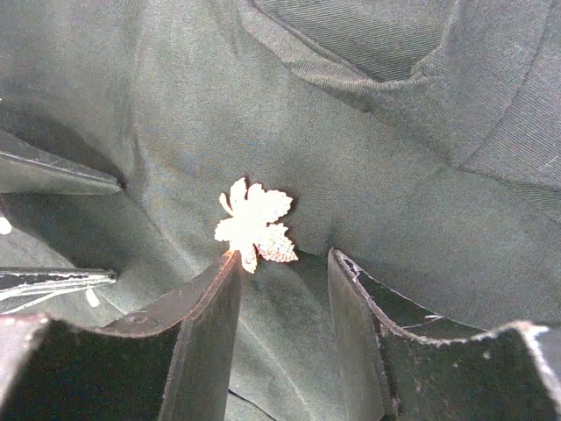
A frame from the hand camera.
1. Looking at this photo, is point x=307, y=32 farther from the camera than the brooch at x=254, y=225?
Options: No | Yes
No
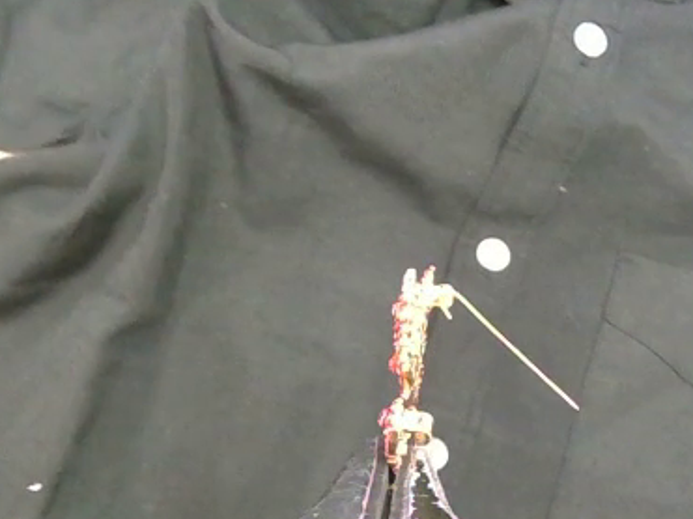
2. Looking at this photo, is point x=608, y=256 farther from the camera than the tiny reddish-gold leaf-shaped brooch at x=413, y=335?
Options: Yes | No
Yes
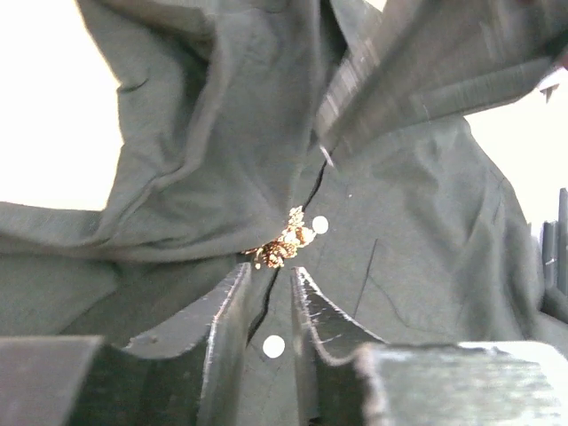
3. Looking at this photo, is the brooch at x=282, y=248 farther from the camera than point x=240, y=358?
Options: No | Yes
Yes
